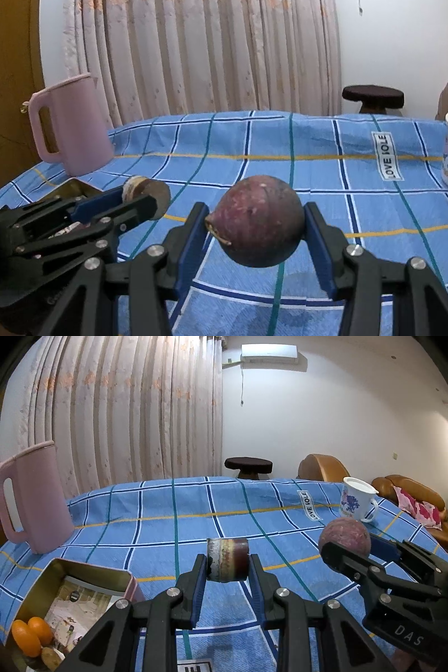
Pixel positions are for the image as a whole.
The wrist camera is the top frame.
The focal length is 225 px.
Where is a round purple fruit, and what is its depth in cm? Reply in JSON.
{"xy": [259, 226], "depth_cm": 9.3}
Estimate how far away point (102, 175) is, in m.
0.380
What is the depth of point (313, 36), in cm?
186.2
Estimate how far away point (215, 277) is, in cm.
17.6
